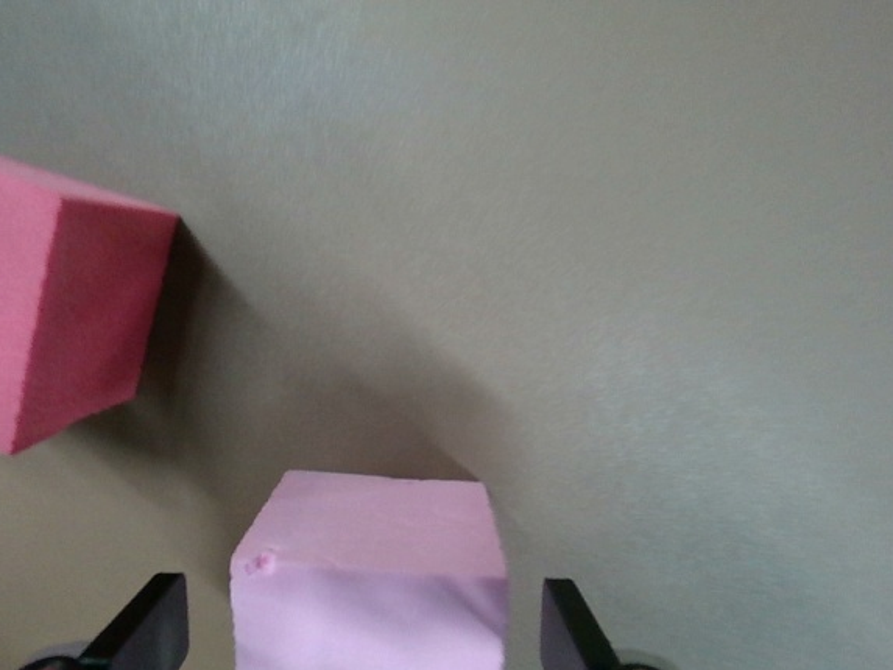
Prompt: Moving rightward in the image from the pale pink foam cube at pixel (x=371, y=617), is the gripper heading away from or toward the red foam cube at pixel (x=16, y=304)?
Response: Away from.

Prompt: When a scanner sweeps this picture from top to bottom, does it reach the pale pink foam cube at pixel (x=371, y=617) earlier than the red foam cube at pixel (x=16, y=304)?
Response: No.

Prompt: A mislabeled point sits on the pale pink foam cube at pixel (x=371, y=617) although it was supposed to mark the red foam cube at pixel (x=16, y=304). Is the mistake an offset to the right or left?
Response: Right.

